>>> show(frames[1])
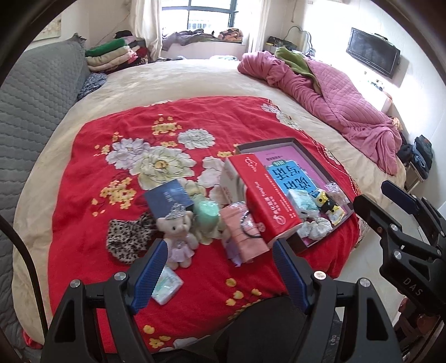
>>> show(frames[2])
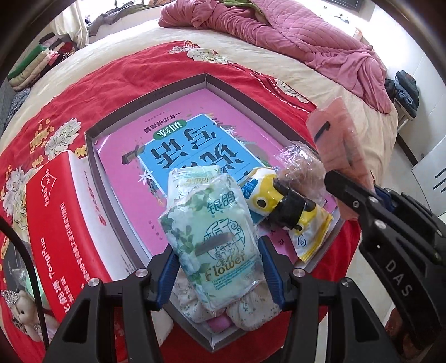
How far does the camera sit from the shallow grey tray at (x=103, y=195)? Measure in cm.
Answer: 14.8 centimetres
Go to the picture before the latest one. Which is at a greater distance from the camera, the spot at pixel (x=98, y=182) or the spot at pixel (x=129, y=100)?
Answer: the spot at pixel (x=129, y=100)
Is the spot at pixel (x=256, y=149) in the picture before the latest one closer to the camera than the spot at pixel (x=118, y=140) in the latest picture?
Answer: no
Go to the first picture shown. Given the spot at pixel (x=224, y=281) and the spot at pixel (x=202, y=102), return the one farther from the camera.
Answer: the spot at pixel (x=202, y=102)
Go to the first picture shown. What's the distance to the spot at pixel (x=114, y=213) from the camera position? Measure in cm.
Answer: 31.8 centimetres
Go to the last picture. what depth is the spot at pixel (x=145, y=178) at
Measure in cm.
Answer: 18.6 centimetres
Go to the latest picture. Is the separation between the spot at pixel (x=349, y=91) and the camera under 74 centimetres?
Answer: yes
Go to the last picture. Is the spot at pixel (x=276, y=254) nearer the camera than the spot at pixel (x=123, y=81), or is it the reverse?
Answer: the spot at pixel (x=276, y=254)
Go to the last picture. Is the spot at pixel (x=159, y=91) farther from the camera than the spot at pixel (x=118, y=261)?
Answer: yes
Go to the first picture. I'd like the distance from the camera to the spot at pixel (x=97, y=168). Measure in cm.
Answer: 39.2 centimetres
